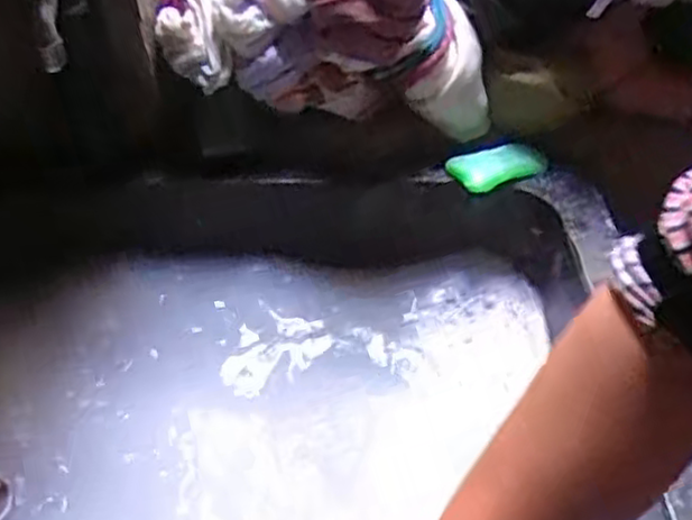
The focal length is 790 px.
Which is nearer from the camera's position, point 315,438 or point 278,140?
point 315,438

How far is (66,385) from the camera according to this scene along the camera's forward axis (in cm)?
59.6

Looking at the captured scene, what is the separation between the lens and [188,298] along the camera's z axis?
0.672 metres

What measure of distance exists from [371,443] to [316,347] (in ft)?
0.308

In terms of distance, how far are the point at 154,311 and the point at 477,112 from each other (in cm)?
32.4

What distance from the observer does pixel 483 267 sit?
675 mm

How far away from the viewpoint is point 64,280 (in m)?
0.650

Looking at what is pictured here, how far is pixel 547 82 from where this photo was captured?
0.668 metres

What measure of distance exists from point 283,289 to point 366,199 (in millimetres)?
107

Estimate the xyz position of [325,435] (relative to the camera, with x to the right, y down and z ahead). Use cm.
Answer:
(-1.5, 12.8, 57.1)

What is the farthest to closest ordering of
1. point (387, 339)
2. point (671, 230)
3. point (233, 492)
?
point (387, 339) > point (233, 492) > point (671, 230)

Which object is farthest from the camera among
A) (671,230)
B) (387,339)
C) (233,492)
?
(387,339)

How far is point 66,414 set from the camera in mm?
578

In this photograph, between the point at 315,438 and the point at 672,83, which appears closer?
the point at 315,438

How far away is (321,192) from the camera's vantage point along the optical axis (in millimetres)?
692

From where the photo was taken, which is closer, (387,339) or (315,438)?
(315,438)

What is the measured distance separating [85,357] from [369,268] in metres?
0.251

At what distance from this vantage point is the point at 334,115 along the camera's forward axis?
0.690 m

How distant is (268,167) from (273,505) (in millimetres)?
292

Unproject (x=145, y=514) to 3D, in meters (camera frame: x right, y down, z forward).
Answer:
(-0.133, 0.169, 0.513)

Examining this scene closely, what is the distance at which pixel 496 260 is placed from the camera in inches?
26.44

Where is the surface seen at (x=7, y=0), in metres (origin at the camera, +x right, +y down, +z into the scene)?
(-0.209, -0.160, 0.485)

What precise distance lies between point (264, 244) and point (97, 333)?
16.2 centimetres
